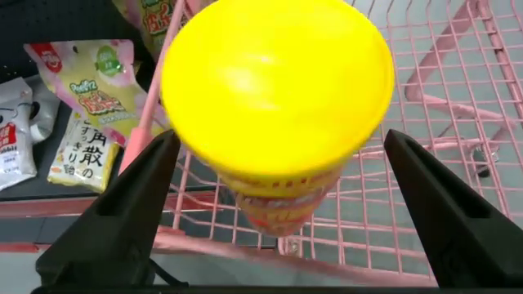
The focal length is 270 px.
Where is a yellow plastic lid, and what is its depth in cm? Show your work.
Position in the image: (279, 73)
Endpoints: (162, 89), (392, 89)
Apparent span = 392 - 162 = 230 px
True span ≈ 6.6 cm
Distance from the camera = focal length × true span / apparent span = 270 × 6.6 / 230 = 7.7 cm
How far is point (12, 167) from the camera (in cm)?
50.6
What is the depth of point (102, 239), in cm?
6.8
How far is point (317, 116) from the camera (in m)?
0.07
